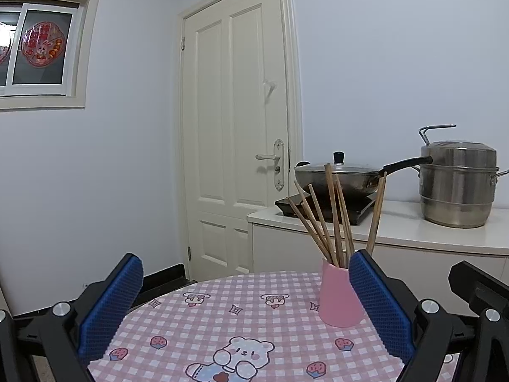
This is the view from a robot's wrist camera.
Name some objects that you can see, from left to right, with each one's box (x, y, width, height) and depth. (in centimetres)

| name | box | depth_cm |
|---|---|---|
| white cabinet | [250, 225, 73, 48] | 76.2 |
| black stove | [275, 193, 100, 32] | 66.9 |
| pink cup | [318, 260, 47, 68] | 34.3 |
| white cabinet | [373, 246, 132, 69] | 48.9 |

